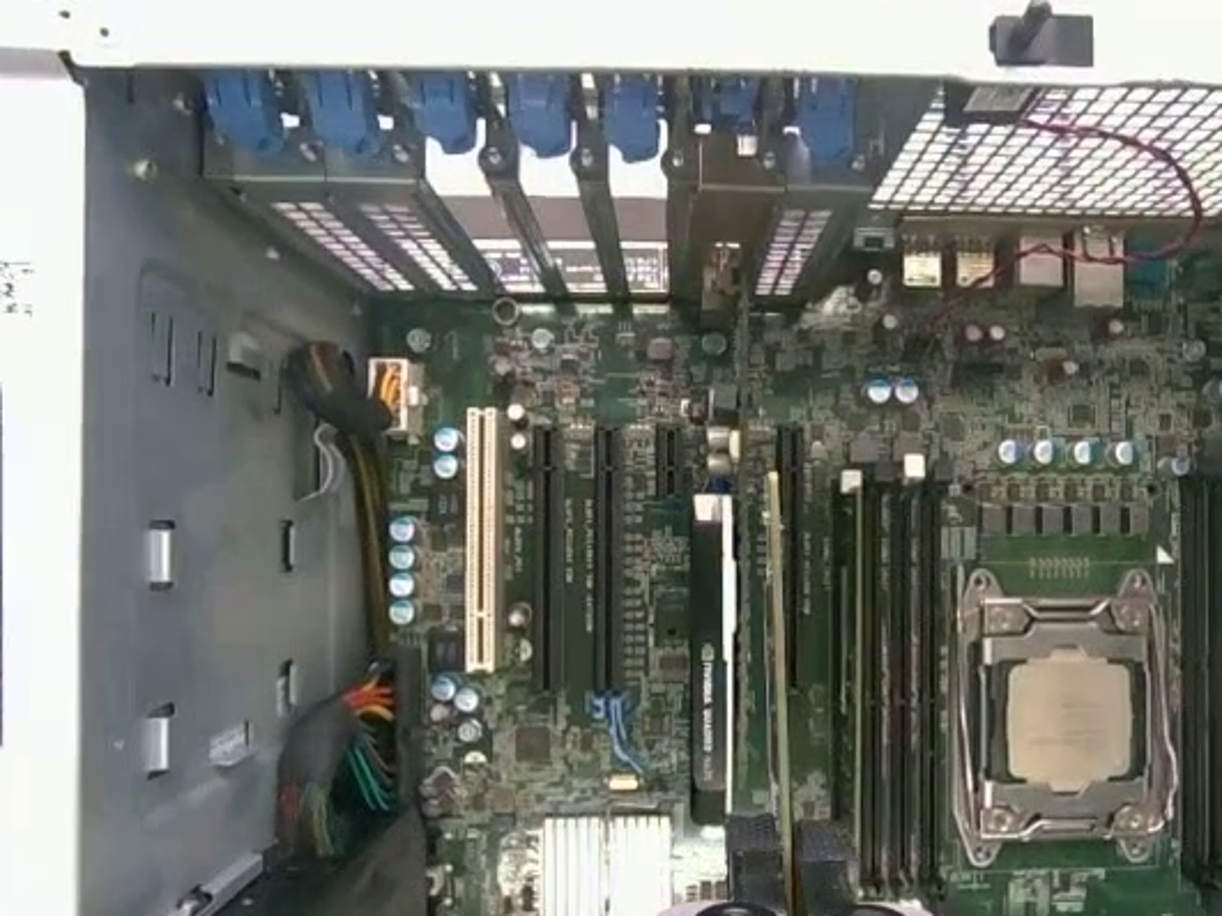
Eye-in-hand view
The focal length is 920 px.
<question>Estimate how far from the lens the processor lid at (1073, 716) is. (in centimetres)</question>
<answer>31.1 cm, roughly.</answer>
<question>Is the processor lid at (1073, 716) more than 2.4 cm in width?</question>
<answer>yes</answer>
